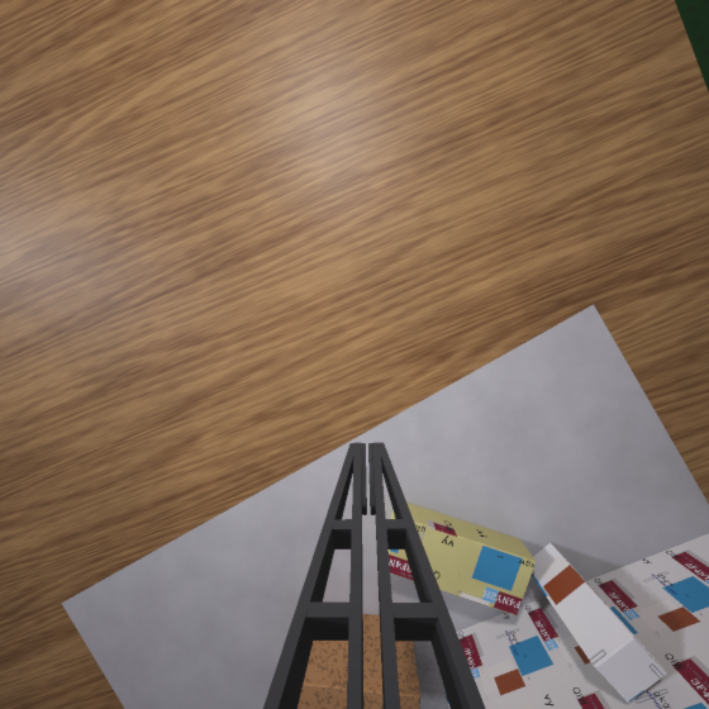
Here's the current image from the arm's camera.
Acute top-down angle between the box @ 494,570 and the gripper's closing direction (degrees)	18°
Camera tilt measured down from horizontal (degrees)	86°
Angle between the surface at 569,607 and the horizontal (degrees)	90°
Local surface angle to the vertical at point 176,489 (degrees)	90°
